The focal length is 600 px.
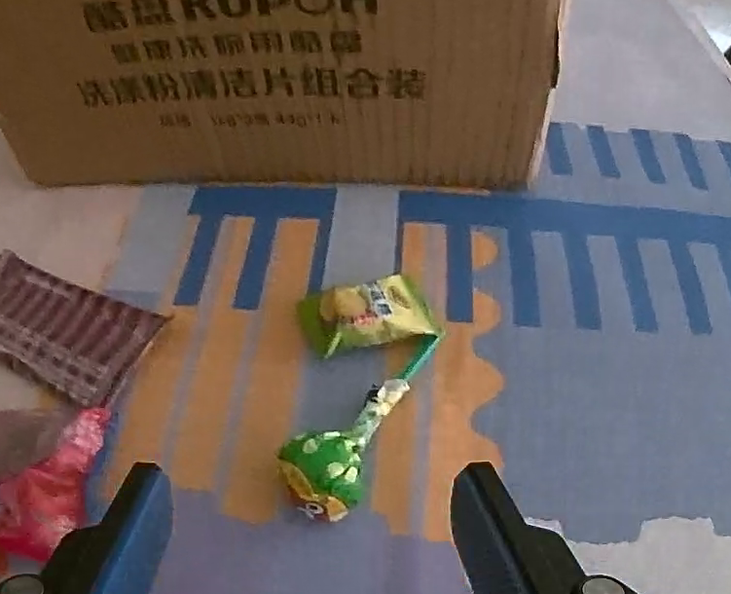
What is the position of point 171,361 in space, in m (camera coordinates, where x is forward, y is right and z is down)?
(0.199, -0.067, 0.022)

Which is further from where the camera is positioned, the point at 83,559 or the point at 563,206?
the point at 563,206

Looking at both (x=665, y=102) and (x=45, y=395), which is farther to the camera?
(x=665, y=102)

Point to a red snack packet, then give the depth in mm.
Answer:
[7, 470], 158 mm

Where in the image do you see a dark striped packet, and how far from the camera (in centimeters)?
[55,324], 20.0 centimeters

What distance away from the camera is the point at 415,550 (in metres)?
0.159

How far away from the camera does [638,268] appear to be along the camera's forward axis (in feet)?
0.707

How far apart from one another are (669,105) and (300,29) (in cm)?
20.6

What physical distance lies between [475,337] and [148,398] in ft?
0.368

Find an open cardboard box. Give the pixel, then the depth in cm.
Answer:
(265,3), 17.4 cm

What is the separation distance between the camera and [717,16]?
72.65 inches

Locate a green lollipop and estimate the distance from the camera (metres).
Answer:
(328, 465), 0.152 metres

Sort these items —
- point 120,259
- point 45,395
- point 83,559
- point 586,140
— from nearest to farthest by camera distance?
point 83,559 → point 45,395 → point 120,259 → point 586,140

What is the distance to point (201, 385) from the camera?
193mm

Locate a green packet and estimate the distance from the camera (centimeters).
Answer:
(372, 315), 18.9 centimeters

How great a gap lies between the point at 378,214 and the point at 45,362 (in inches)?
5.45

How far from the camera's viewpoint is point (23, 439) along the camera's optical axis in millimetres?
166

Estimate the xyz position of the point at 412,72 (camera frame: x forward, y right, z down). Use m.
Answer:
(0.194, 0.017, -0.076)

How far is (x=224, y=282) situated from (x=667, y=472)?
0.552 feet

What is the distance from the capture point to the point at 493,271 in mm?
217

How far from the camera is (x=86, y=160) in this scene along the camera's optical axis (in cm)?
23.8

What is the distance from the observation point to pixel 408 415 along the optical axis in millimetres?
184
